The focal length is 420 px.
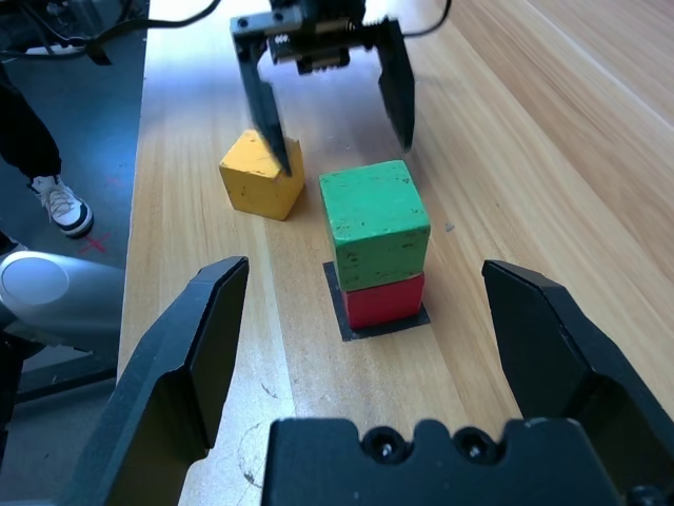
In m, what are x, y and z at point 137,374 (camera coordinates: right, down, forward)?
(-0.035, 0.023, 0.076)

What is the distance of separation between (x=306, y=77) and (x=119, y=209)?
3.824 feet

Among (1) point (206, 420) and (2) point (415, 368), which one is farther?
(2) point (415, 368)

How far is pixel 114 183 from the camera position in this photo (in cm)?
140.8

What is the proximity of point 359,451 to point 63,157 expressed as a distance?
1.80 meters

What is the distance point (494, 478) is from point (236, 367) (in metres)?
0.18

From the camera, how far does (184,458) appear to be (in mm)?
85

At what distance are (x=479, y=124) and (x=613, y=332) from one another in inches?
7.00

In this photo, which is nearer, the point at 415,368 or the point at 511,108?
the point at 415,368

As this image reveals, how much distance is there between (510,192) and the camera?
0.908 feet

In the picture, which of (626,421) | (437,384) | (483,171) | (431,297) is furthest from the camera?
(483,171)

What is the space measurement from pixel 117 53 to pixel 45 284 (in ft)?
6.38

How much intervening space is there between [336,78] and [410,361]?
0.27 metres

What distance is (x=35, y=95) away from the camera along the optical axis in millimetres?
1794

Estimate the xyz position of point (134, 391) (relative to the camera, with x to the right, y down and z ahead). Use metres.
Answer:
(-0.035, 0.025, 0.073)

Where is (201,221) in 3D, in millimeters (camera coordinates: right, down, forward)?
(-87, -19, 283)

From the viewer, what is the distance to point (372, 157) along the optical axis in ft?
1.01

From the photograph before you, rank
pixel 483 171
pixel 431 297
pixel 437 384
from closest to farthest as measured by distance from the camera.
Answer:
pixel 437 384 < pixel 431 297 < pixel 483 171

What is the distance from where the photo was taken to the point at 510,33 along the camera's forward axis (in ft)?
1.28

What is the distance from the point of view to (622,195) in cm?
26.7

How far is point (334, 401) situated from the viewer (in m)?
0.21

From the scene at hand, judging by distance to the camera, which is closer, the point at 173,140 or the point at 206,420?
the point at 206,420

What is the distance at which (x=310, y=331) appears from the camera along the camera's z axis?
22.9cm
